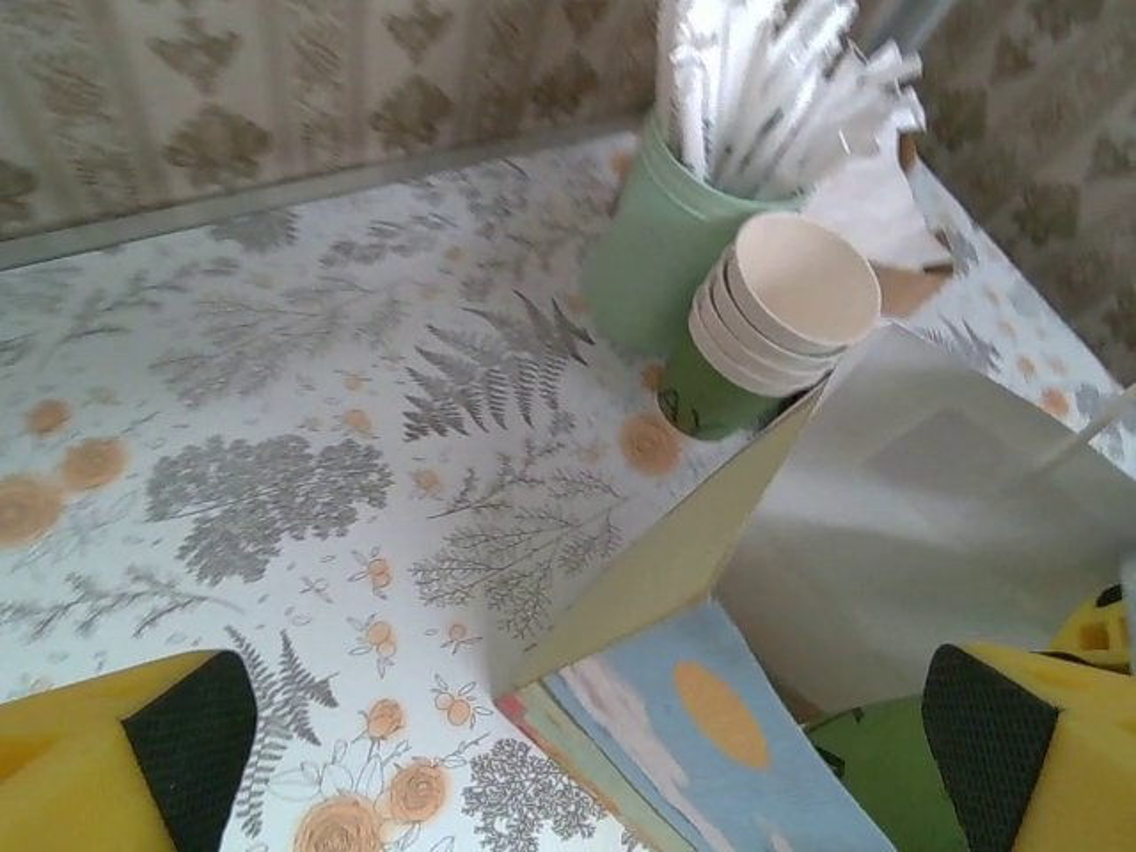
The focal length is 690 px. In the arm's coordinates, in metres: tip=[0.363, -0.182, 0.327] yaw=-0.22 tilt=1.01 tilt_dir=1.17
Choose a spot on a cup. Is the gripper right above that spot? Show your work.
Cup: pixel (671, 226)
Where the gripper would land: (423, 789)
Offset right in the image ≈ 0.105 m
Offset up in the image ≈ 0.290 m
Image right, in the arm's axes = (cos(yaw), sin(yaw)) = (cos(-0.22), sin(-0.22)) = (0.976, -0.218)
Image up, in the arm's axes = (-sin(yaw), cos(yaw)) = (0.218, 0.976)
Move = offset right × image right + offset up × image up = 0.105 × (0.976, -0.218) + 0.290 × (0.218, 0.976) = (0.166, 0.260) m
Goal = tip + move = (0.363, -0.182) + (0.166, 0.260) = (0.529, 0.078) m
Length of the move = √(0.166² + 0.260²) = 0.308 m
Lined up (within 0.02 m)? 0.308 ≥ 0.02, so no
